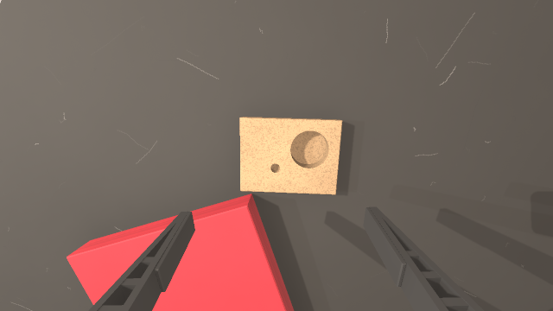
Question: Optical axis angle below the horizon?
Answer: 77°

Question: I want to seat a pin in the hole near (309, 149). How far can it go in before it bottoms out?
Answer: 1 centimeter

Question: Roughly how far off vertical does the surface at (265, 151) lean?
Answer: 90°

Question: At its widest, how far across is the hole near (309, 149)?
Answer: 3 centimeters

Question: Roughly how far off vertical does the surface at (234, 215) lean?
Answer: 89°

